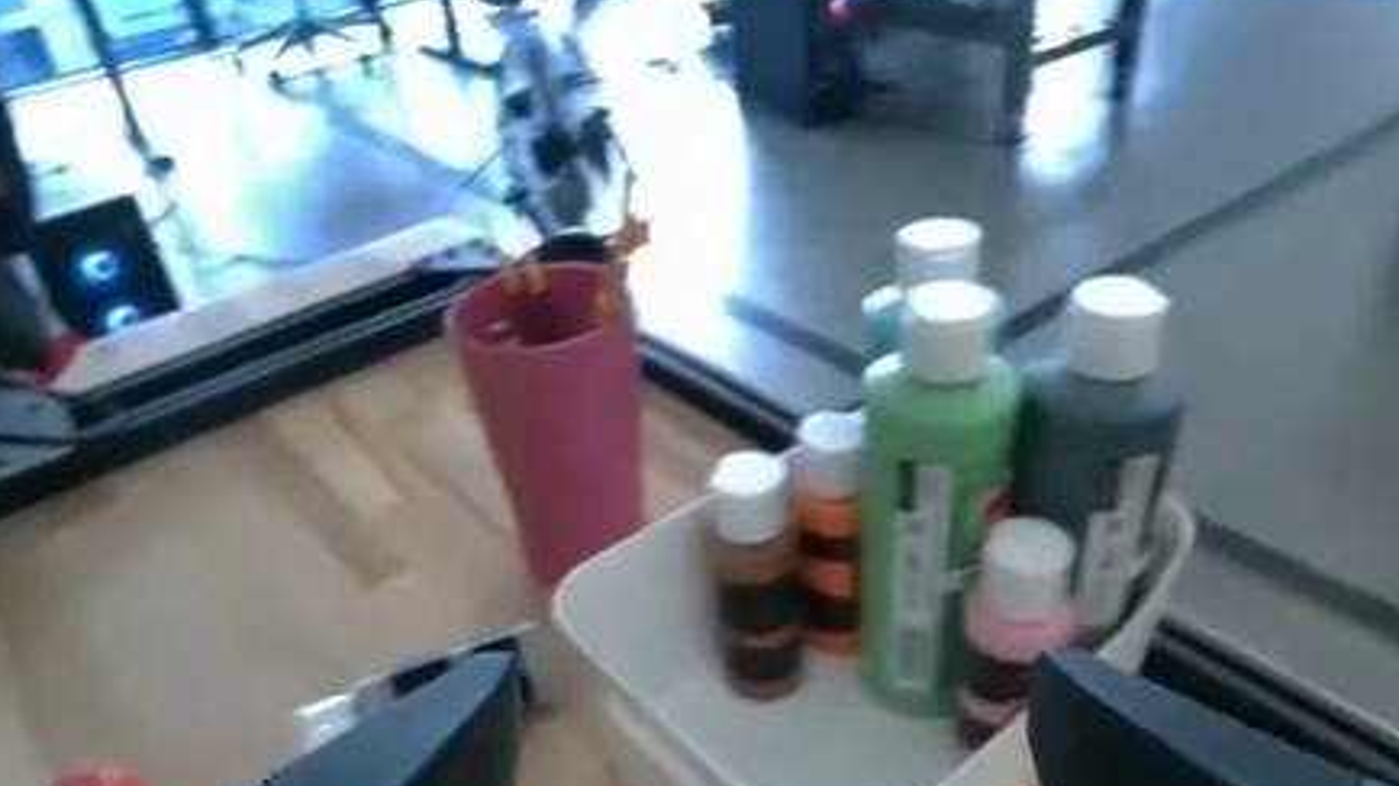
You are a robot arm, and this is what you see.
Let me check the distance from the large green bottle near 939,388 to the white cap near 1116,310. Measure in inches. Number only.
2.2
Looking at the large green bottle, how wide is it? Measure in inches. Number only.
1.8
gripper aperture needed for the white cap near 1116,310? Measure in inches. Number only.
1.1
